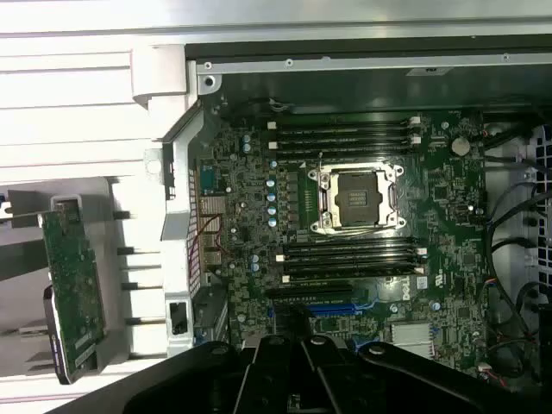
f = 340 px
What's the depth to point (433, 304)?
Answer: 36.3 centimetres
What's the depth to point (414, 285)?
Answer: 36.7 centimetres
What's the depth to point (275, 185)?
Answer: 35.7 centimetres
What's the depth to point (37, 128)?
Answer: 36.9 centimetres
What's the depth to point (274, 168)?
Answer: 35.7 centimetres
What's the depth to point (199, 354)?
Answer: 9.9 centimetres
